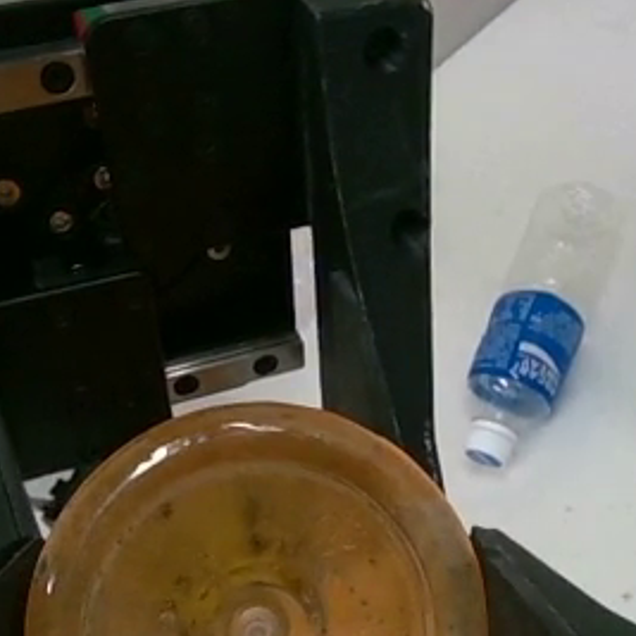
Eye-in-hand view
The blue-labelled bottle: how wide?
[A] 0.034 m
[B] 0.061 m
B
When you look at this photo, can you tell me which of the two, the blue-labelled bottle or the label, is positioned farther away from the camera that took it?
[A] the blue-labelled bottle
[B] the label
A
